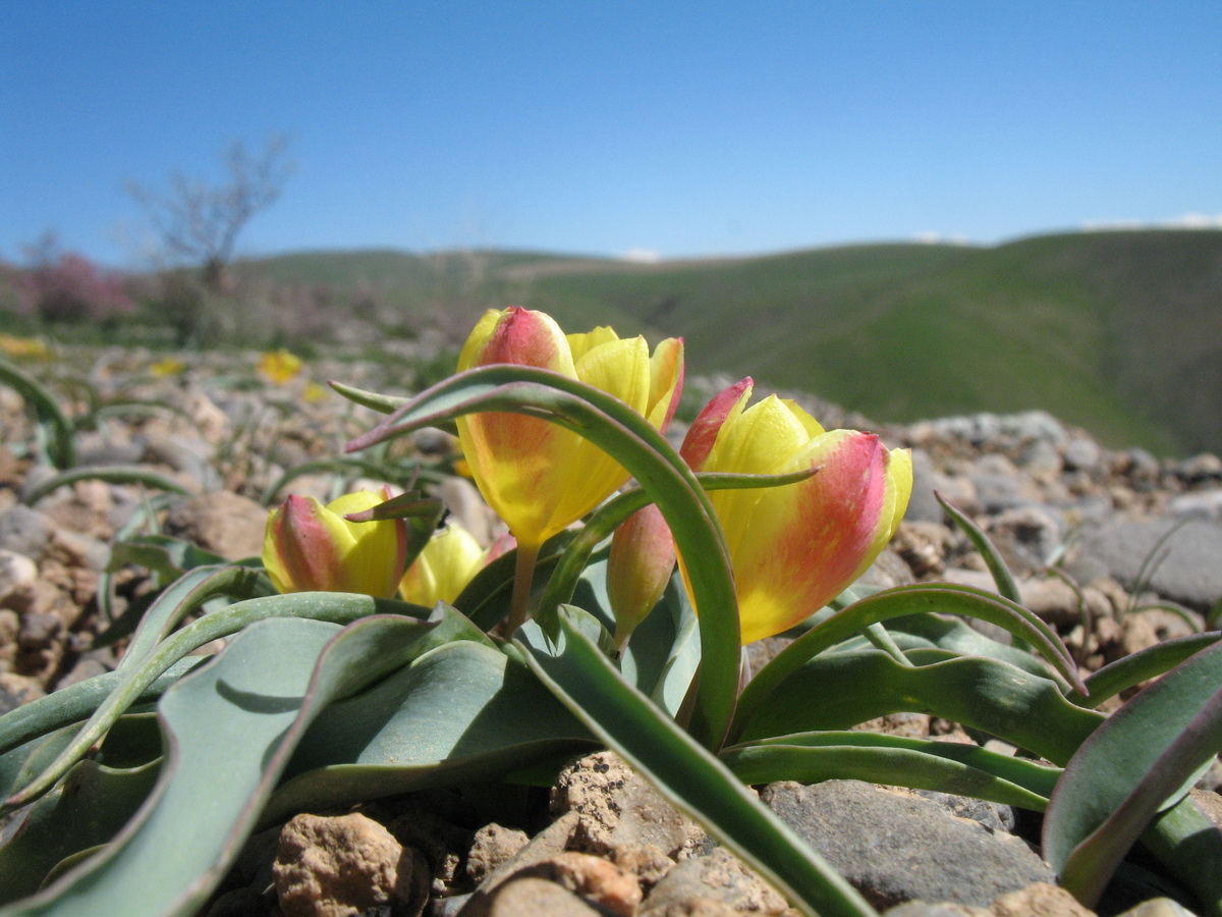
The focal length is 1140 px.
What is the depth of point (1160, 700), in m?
0.17
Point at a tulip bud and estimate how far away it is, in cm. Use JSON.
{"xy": [801, 514], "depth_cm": 17.5}
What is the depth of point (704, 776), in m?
0.15
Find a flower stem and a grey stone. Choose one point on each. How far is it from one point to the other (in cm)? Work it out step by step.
Flower stem: at (520, 586), depth ≈ 20.4 cm
Grey stone: at (974, 809), depth ≈ 19.4 cm
Gap in the image plane ≈ 8.6 cm
Depth gap = 20.4 − 19.4 = 1.0 cm
Straight-line distance = √(gap in the image plane² + depth gap²) = √(8.6² + 1.0²) = 8.7 cm
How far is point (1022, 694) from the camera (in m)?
0.18
